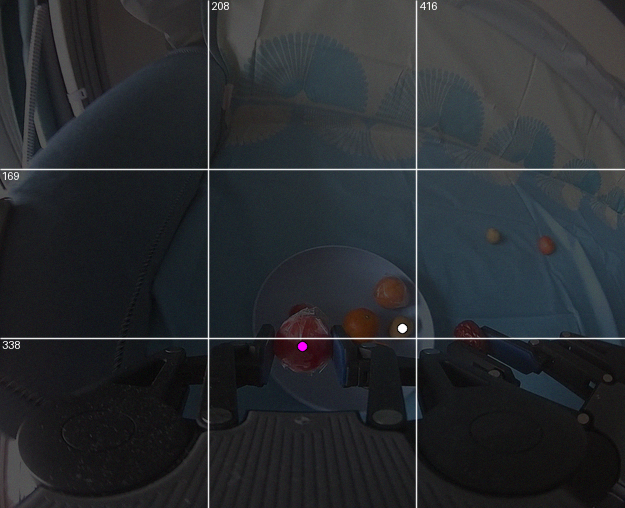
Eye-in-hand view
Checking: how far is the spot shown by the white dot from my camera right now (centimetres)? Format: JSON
{"value_cm": 30.1}
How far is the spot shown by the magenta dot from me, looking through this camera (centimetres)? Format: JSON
{"value_cm": 13.7}
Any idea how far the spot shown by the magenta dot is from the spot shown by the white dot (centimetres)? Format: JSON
{"value_cm": 19.9}
